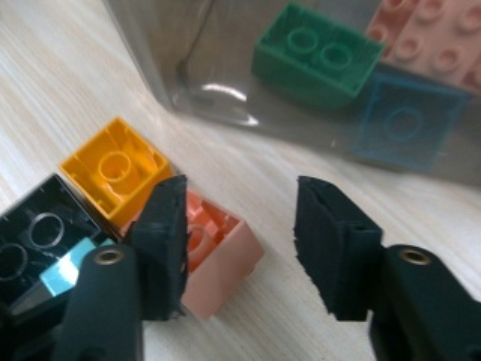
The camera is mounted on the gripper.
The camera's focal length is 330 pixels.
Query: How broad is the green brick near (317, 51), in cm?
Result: 4.8 cm.
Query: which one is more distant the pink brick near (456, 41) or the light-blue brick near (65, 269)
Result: The pink brick.
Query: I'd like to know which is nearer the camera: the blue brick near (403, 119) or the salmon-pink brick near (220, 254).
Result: The salmon-pink brick.
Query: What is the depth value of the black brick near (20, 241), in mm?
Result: 119 mm.
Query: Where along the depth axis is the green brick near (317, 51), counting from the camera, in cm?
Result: 14.2 cm.
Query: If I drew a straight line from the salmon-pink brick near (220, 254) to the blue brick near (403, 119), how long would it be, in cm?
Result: 9.1 cm.
